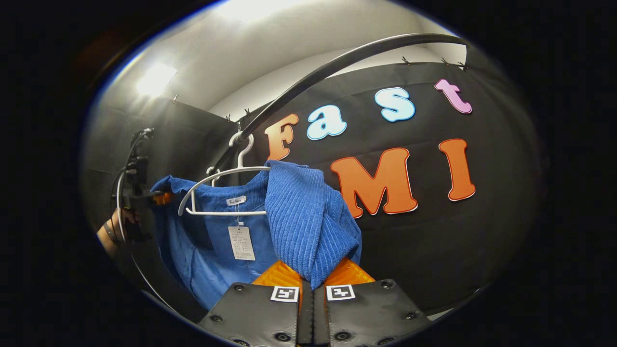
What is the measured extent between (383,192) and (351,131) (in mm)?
412

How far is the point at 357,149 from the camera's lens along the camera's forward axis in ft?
2.441

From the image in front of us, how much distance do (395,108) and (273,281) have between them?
925mm

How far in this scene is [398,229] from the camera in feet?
1.847

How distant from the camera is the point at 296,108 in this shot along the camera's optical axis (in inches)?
42.55

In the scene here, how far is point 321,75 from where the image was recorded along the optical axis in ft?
0.529

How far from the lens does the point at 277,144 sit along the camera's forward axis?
1067mm

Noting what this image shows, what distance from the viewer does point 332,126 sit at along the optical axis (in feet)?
2.842

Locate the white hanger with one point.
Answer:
(223,173)

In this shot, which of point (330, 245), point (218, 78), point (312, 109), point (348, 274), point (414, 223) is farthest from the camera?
point (218, 78)

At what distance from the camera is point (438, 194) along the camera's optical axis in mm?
494

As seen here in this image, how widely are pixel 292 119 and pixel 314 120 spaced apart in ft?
0.623

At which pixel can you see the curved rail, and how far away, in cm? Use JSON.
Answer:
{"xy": [337, 62], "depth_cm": 13.7}

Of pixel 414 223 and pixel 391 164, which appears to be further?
pixel 391 164

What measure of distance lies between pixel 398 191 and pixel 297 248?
633 mm

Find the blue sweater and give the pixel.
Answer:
[299,217]

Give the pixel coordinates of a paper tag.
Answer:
[241, 242]

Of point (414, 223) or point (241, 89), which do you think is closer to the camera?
point (414, 223)

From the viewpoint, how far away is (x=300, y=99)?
43.42 inches

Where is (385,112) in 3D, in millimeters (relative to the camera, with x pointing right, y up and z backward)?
(414, 406, -703)

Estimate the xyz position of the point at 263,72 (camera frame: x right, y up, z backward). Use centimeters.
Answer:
(-79.6, 204.0, -198.1)
